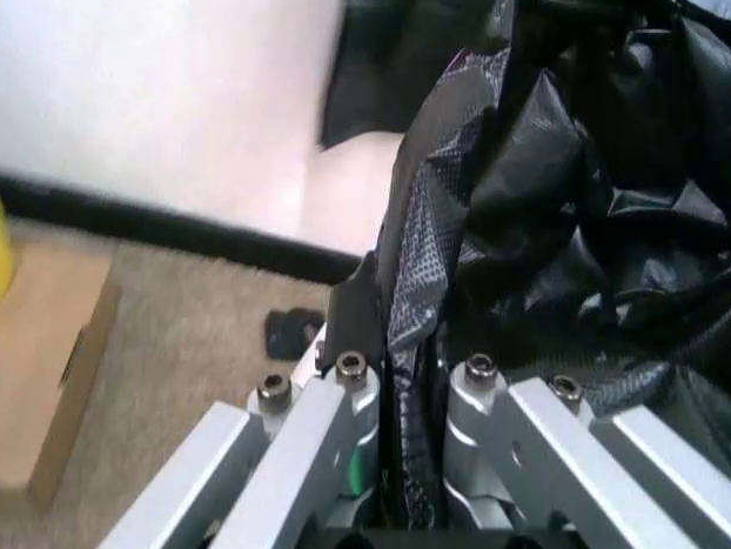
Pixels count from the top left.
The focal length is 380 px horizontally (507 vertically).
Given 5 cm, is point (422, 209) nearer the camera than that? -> nope
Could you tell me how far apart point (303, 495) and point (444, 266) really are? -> 5.5 cm
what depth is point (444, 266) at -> 9.7 cm
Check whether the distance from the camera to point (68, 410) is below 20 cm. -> nope
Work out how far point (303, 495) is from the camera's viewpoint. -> 6.1 cm
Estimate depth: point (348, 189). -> 50.0 cm
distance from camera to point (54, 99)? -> 38.5 cm
